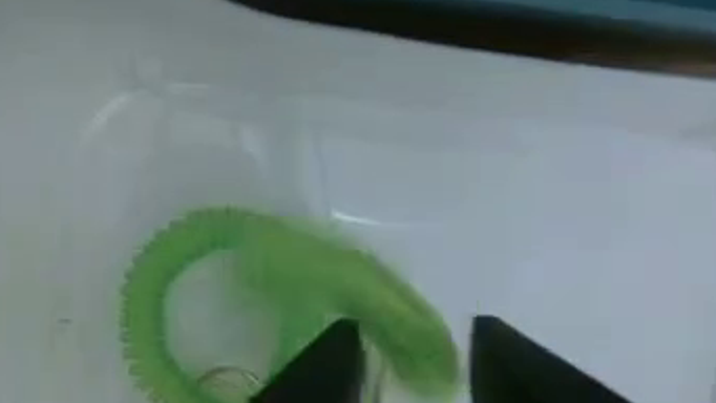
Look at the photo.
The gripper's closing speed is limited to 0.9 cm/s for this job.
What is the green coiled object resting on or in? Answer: It is on a white surface.
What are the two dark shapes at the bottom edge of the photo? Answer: The gripper's fingers
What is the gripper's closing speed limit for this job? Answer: The closing speed limit is 0.9 cm/s.
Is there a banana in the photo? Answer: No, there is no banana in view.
What is the fingertip distance to the green spring keychain at pixel [290, 322]? Answer: 5.5 cm.
